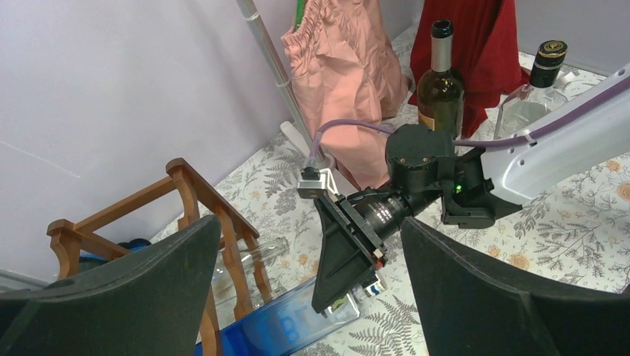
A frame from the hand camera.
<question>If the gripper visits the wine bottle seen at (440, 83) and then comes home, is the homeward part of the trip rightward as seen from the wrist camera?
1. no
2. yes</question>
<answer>1</answer>
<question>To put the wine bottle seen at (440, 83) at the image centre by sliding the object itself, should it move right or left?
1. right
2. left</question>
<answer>2</answer>
